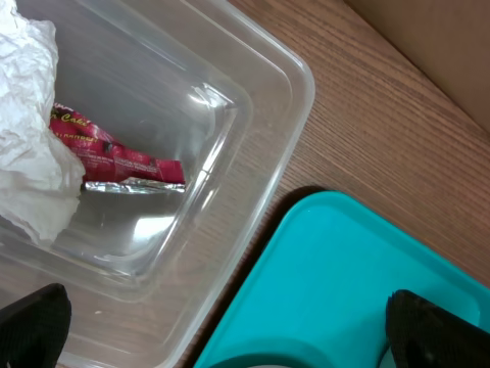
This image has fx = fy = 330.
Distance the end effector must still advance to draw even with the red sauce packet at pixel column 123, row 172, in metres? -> 0.128
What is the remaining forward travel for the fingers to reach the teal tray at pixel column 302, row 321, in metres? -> 0.152
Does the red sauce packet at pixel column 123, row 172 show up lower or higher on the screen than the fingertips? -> higher
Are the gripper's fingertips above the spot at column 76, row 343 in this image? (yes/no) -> yes
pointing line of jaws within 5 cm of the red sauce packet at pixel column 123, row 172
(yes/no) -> no
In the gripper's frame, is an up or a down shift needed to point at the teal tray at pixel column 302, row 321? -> down
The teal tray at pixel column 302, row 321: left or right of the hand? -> right
